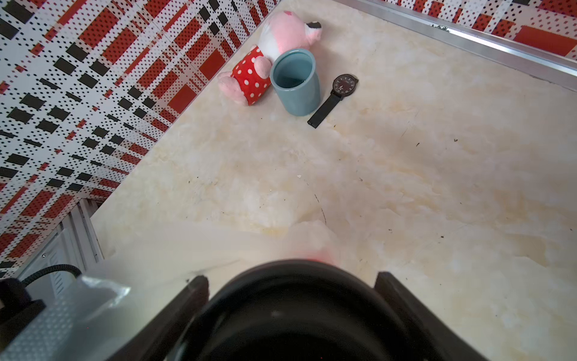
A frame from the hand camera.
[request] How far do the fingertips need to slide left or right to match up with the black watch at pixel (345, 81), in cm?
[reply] About 10 cm to the right.
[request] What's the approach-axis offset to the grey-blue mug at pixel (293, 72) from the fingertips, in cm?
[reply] Something like 33 cm.
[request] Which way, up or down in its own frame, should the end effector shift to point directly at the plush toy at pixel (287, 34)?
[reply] Go up.
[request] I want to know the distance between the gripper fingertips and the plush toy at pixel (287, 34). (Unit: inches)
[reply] 14 in away.
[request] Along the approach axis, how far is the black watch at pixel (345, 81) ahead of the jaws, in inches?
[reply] Still 13 in.
